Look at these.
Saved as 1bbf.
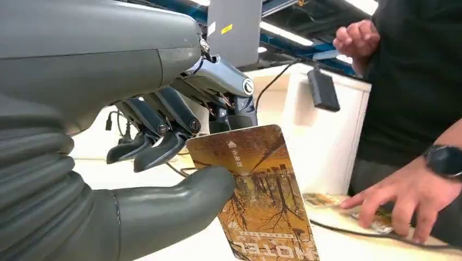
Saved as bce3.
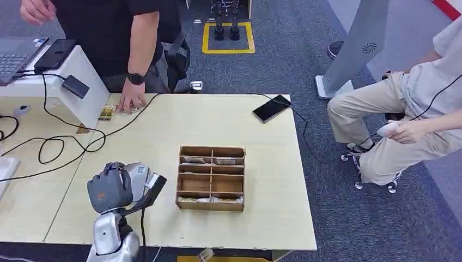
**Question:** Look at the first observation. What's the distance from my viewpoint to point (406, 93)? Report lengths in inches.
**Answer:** 16.5 in

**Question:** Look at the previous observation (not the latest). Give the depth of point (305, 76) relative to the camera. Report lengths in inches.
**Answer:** 15.5 in

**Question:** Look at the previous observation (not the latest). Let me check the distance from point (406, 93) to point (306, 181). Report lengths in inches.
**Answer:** 9.4 in

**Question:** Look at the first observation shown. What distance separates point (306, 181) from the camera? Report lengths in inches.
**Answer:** 16.9 in

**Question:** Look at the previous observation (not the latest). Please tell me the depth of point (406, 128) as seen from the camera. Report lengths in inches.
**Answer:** 16.7 in

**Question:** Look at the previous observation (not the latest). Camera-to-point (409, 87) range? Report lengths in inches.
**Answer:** 16.4 in

